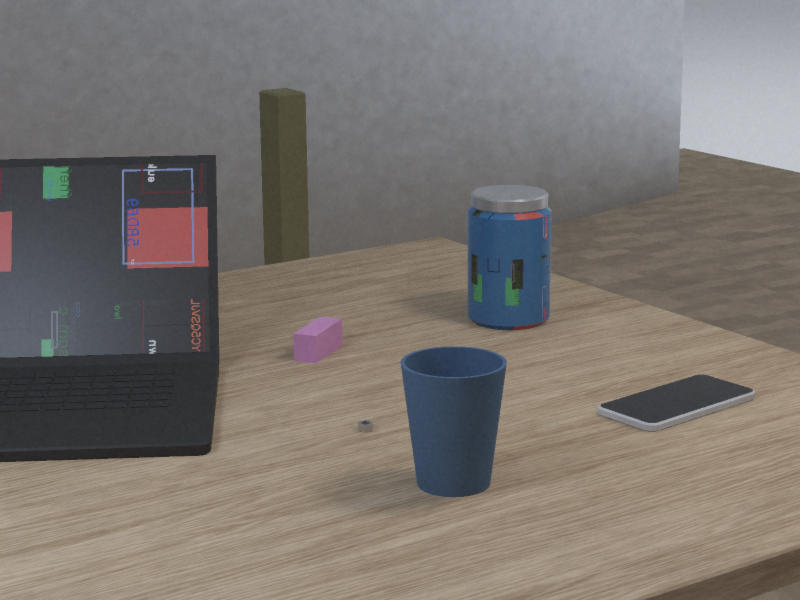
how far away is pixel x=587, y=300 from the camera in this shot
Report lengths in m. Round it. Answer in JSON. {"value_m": 1.9}
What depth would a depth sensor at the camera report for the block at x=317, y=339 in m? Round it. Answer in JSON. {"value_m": 1.7}
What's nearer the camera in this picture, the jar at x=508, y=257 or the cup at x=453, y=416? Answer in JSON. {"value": "cup"}
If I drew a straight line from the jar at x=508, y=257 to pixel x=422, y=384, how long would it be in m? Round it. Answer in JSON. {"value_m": 0.5}
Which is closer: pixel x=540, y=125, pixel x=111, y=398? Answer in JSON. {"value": "pixel x=111, y=398"}
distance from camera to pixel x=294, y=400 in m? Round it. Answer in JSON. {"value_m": 1.6}
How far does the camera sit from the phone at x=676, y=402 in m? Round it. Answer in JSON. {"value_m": 1.5}
